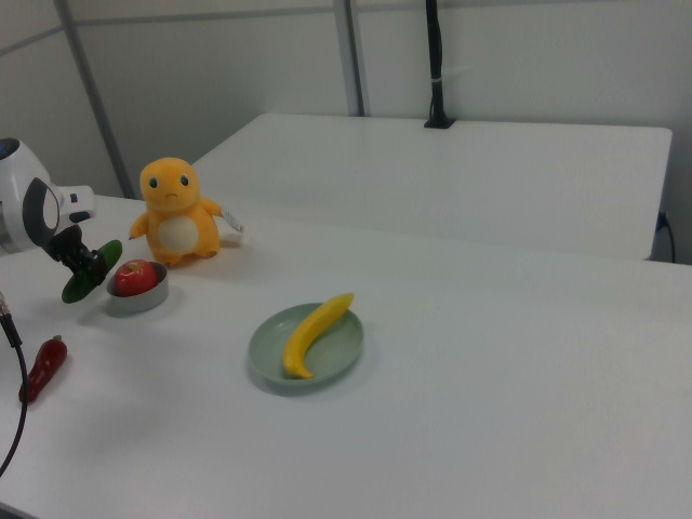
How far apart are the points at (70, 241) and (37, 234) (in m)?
0.172
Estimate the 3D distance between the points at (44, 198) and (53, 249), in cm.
17.6
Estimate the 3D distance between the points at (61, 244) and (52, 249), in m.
0.019
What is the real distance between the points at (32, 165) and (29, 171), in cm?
1.5
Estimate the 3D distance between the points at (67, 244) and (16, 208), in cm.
19.6
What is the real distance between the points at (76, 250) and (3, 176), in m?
0.229
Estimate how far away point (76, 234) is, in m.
1.185
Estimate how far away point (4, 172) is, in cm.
100.1
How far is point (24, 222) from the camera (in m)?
0.988
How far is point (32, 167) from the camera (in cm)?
104.5
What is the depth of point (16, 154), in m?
1.014
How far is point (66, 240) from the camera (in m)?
1.169
